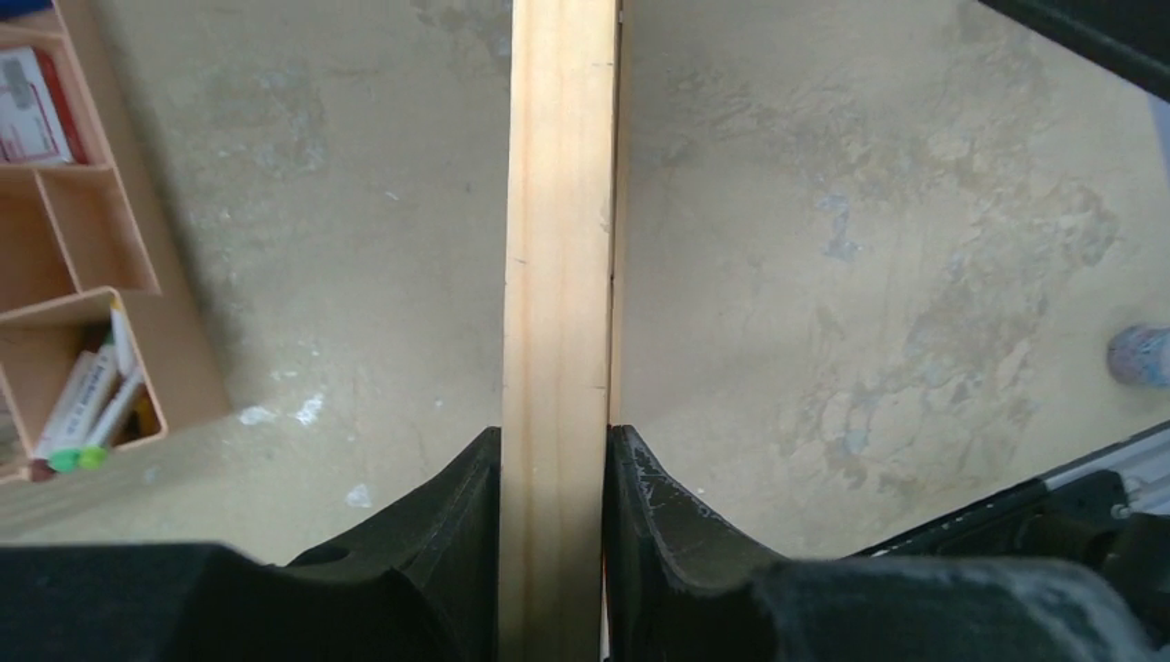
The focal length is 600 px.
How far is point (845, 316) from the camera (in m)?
0.49
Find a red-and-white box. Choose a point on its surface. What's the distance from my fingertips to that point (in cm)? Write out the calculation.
Where the fingertips would meet: at (562, 437), depth ~ 14.8 cm
Red-and-white box: at (37, 130), depth ~ 34.2 cm
Forward = object depth - fingertip depth = 34.2 - 14.8 = 19.4 cm
Right of the fingertips ~ -31.6 cm
Down from the fingertips ~ -14.5 cm
Straight-line distance = sqrt(forward**2 + right**2 + down**2) = sqrt(19.4**2 + (-31.6)**2 + (-14.5)**2) = 39.8 cm
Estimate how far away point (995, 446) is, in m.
0.52
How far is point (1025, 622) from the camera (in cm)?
3.0
